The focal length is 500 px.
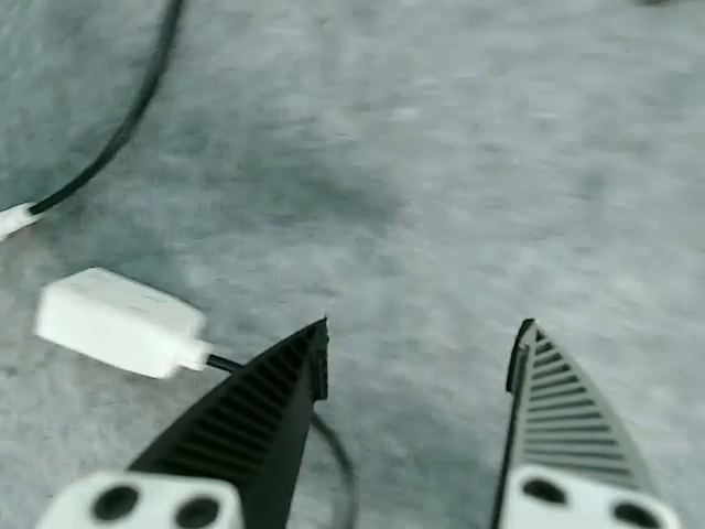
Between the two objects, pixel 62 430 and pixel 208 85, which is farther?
pixel 62 430

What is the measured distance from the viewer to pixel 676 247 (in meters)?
0.160

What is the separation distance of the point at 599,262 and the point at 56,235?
0.195m

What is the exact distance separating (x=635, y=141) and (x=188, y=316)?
6.37 inches

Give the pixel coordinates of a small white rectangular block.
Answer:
[116, 322]

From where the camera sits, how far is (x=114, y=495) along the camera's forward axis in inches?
2.90

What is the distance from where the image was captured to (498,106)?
15.9cm

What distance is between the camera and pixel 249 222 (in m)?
0.178

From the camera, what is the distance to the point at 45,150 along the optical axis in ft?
0.599

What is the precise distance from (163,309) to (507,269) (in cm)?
12.3

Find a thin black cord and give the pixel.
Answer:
[219,364]

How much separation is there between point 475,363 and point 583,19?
115mm

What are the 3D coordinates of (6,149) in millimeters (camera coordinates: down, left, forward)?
(-43, 129, 185)

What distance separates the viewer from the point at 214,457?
0.276ft

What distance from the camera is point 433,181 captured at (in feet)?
0.545

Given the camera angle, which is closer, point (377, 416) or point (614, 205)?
point (614, 205)

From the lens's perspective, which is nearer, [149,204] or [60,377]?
[149,204]

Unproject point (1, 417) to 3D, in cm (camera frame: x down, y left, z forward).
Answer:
(6.5, 15.0, 21.2)

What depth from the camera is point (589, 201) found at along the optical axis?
16.1 cm
